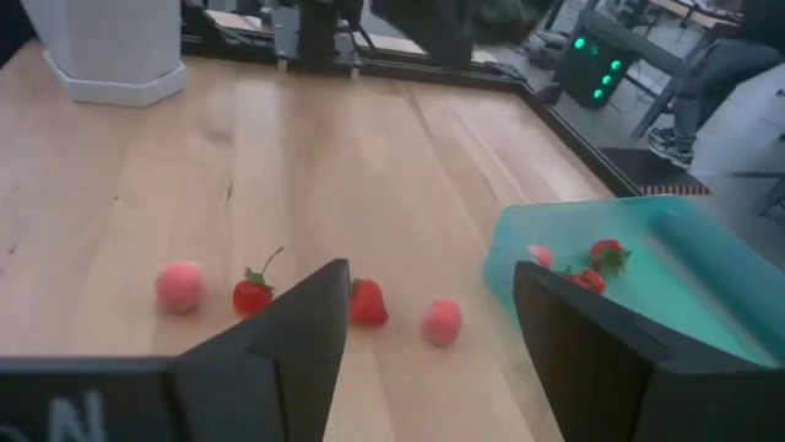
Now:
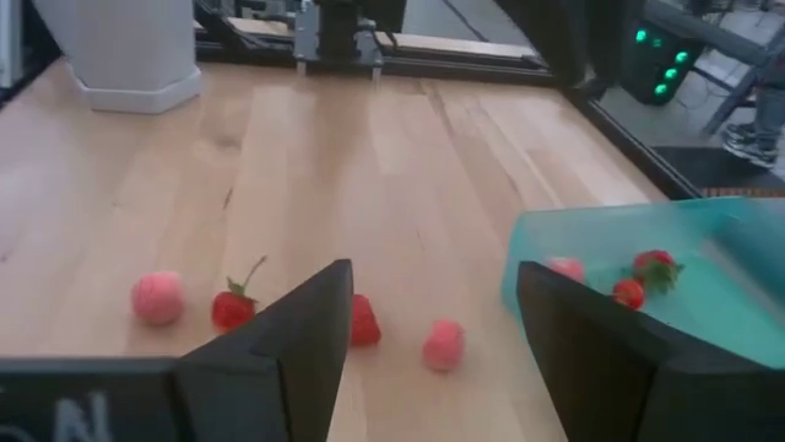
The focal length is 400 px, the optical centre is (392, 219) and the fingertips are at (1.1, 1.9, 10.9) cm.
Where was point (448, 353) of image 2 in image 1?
[446, 330]
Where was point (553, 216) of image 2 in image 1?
[527, 211]
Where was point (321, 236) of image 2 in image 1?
[319, 226]
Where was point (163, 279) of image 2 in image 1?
[185, 269]
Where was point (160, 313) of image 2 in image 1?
[185, 301]
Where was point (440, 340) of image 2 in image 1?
[440, 319]
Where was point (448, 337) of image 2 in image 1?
[446, 315]
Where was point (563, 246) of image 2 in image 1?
[536, 236]
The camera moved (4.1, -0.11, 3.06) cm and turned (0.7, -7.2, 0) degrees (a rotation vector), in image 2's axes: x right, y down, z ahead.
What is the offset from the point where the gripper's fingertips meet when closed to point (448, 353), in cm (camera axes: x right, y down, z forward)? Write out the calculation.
Match in image 1: (446, 330)
Lens distortion: small
Corrected for the turn = (446, 330) rotated by (-0.7, 7.2, 0) degrees = (499, 338)
Shift in x = 499 - 448 = 51 px
Pixels from centre = 499 - 392 = 107 px
Depth = (focal length * move right - pixels from centre * move ahead) / shift = (400 * 4.1 - 107 * 3.06) / 51 = (1640 - 327.42) / 51 = 1312.58 / 51 = 25.7 cm
Right of the camera = (x - centre x) * depth / focal length = (448 - 392) * 25.7 / 400 = 3.6 cm
Down from the camera = (y - centre y) * depth / focal length = (353 - 219) * 25.7 / 400 = 8.6 cm
Offset = (right, down, depth) - fingertips = (3.6, 8.6, 25.7) - (1.1, 1.9, 10.9) = (2.5, 6.7, 14.8) cm
Is that point where the fingertips would close? no
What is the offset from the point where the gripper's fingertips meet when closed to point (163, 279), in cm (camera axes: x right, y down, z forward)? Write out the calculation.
Match in image 1: (185, 269)
Lens distortion: small
Corrected for the turn = (185, 269) rotated by (-0.7, 7.2, 0) degrees = (245, 271)
Shift in x = 245 - 163 = 82 px
Pixels from centre = 245 - 392 = -147 px
Depth = (focal length * move right - pixels from centre * move ahead) / shift = (400 * 4.1 - (-147) * 3.06) / 82 = (1640 - (-449.82)) / 82 = 2089.82 / 82 = 25.5 cm
Right of the camera = (x - centre x) * depth / focal length = (163 - 392) * 25.5 / 400 = -14.6 cm
Down from the camera = (y - centre y) * depth / focal length = (279 - 219) * 25.5 / 400 = 3.8 cm
Offset = (right, down, depth) - fingertips = (-14.6, 3.8, 25.5) - (1.1, 1.9, 10.9) = (-15.7, 1.9, 14.6) cm
Is that point where the fingertips would close? no
